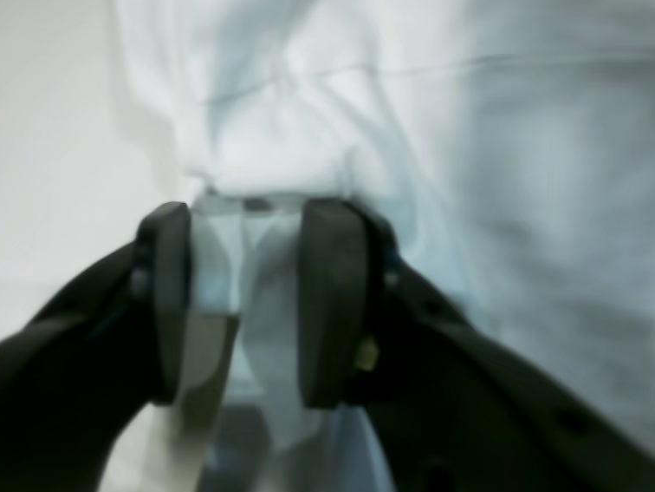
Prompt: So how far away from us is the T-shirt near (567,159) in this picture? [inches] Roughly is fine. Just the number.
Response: 5

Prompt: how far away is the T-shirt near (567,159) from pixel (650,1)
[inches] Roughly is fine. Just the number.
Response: 2

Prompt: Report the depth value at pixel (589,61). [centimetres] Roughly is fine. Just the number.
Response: 14

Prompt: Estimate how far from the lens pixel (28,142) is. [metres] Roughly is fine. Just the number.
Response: 0.13

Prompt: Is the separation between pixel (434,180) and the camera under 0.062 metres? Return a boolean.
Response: False

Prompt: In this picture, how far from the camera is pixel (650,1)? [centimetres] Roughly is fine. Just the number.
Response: 14

